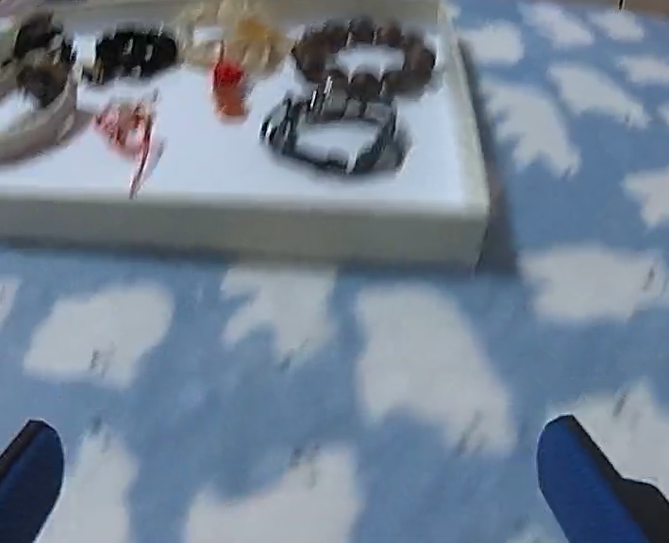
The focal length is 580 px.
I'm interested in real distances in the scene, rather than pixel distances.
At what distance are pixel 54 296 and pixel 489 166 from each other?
224 millimetres

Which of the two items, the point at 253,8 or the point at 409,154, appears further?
the point at 253,8

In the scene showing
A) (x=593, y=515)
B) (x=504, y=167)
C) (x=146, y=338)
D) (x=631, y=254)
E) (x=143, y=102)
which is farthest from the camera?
(x=143, y=102)

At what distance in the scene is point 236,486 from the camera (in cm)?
17.8

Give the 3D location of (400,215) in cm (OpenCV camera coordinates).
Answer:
(2.5, -2.1, 22.1)

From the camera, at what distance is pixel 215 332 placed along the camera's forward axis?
22.1 centimetres

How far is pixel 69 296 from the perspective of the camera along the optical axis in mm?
231

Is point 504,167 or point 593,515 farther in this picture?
point 504,167

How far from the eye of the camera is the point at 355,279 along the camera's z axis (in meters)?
0.240

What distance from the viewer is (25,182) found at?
28.7cm

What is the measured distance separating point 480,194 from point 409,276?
0.045 metres

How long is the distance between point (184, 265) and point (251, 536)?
12.3 centimetres

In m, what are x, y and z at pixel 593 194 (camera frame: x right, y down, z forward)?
(0.135, -0.039, 0.280)

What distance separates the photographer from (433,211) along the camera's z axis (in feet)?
0.717

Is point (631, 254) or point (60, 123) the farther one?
point (60, 123)

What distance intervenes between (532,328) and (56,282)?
0.204m

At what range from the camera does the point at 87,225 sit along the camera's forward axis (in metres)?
0.238

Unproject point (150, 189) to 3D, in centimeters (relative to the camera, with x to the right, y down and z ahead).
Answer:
(-9.2, -4.1, 28.0)

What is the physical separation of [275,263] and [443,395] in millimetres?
91

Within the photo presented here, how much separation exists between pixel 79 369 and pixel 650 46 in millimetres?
469

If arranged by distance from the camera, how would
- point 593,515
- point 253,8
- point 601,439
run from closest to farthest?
point 593,515 < point 601,439 < point 253,8

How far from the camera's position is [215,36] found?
0.400 m

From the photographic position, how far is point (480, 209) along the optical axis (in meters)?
0.218
